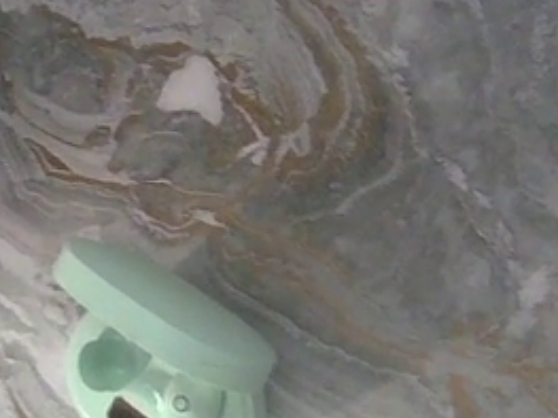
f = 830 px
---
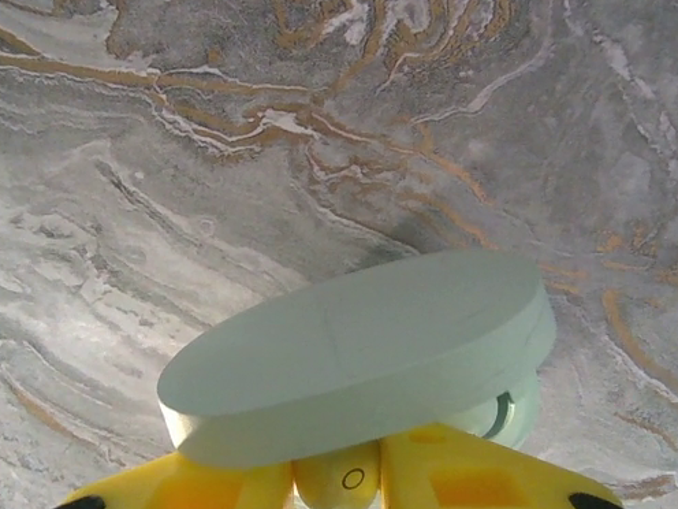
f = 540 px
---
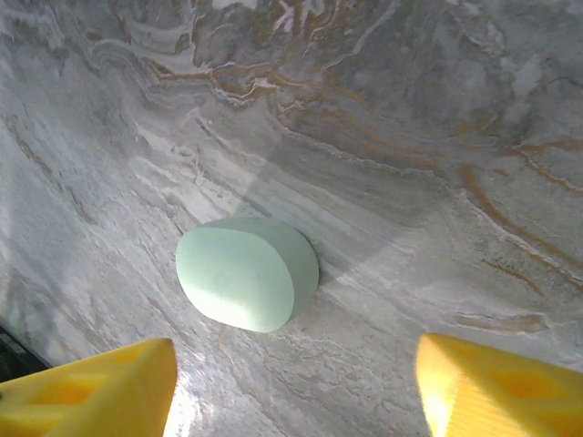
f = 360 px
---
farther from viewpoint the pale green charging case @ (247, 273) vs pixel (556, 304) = the pale green charging case @ (247, 273)
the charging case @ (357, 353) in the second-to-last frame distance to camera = 7.4 centimeters
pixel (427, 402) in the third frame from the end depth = 20.4 centimeters
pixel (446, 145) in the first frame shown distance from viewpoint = 21.1 centimeters
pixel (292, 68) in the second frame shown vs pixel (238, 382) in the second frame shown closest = pixel (238, 382) in the second frame shown
